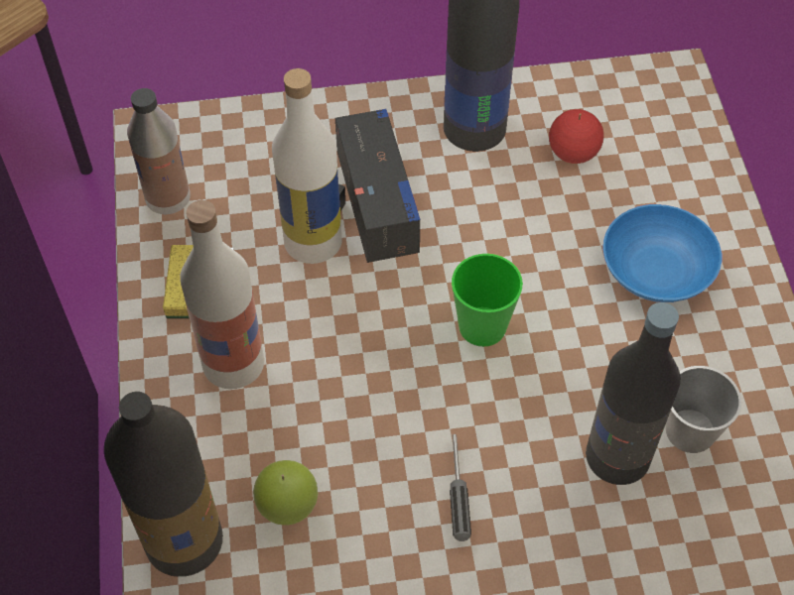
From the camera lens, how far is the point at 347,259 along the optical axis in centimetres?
162.7

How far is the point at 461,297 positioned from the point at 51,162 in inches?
58.76

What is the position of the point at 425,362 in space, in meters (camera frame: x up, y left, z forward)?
(-0.079, -0.035, 1.541)

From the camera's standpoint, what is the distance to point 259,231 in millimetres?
1652

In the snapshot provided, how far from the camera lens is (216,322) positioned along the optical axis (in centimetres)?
139.7

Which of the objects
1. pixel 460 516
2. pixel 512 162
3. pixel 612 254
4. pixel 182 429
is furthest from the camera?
pixel 512 162

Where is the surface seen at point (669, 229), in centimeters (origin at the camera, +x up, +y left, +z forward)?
(8.8, -35.3, 163.4)

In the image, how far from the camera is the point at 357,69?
2896 mm

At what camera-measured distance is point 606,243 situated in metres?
1.599

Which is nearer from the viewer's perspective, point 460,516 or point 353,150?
point 460,516

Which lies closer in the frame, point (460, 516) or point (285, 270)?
point (460, 516)

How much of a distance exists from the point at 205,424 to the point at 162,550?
0.664 feet

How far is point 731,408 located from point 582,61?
614mm

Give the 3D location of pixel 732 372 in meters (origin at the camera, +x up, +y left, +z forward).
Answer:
(-0.091, -0.408, 1.532)

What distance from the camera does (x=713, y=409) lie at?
4.848 ft

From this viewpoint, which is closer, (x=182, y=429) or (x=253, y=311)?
(x=182, y=429)

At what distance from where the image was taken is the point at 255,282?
1607mm

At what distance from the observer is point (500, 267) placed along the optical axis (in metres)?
1.518

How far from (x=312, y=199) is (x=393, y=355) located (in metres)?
0.215

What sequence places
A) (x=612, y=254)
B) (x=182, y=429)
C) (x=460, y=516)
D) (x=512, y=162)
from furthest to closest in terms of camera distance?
(x=512, y=162), (x=612, y=254), (x=460, y=516), (x=182, y=429)

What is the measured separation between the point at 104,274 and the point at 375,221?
3.810 feet

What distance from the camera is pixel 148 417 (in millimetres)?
1155

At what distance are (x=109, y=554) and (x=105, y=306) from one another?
0.533 metres
